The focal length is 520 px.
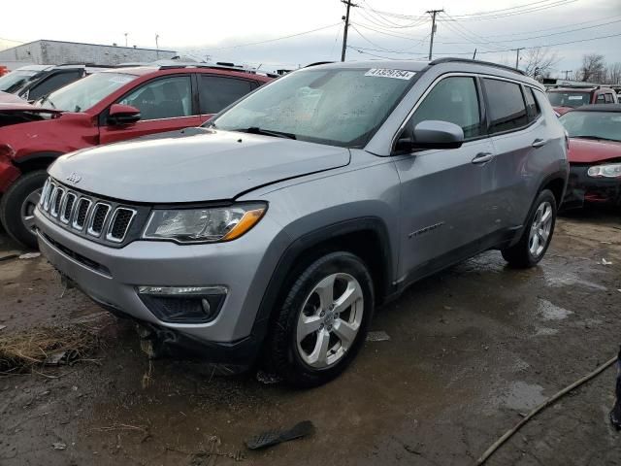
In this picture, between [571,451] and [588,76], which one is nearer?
[571,451]

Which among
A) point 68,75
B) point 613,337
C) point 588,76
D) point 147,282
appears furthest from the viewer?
point 588,76

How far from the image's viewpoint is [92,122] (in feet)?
17.0

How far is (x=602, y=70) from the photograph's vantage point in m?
70.6

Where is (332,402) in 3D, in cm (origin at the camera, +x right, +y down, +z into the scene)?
(12, 92, 281)

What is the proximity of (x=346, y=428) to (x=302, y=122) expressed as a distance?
1.87m

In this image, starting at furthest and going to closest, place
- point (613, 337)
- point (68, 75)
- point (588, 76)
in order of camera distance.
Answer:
point (588, 76) > point (68, 75) > point (613, 337)

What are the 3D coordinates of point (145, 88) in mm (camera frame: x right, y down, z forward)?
(-1768, -1540, 5543)

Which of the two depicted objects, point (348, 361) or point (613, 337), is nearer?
point (348, 361)

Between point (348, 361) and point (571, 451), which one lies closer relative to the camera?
point (571, 451)

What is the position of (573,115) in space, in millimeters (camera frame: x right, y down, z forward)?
(4639, -2076, 9133)

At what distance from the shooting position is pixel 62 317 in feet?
12.1

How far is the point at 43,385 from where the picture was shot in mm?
2871

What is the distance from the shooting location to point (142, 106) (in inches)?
218

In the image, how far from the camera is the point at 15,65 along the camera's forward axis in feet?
136

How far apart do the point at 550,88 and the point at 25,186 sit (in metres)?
14.2

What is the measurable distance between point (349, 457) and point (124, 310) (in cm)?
125

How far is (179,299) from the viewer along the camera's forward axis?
2322 mm

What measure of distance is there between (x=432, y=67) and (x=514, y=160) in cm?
117

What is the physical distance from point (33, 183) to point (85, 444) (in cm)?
317

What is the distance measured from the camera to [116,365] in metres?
3.07

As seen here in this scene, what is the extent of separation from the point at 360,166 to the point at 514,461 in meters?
1.64

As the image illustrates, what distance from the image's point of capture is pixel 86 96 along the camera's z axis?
569 centimetres
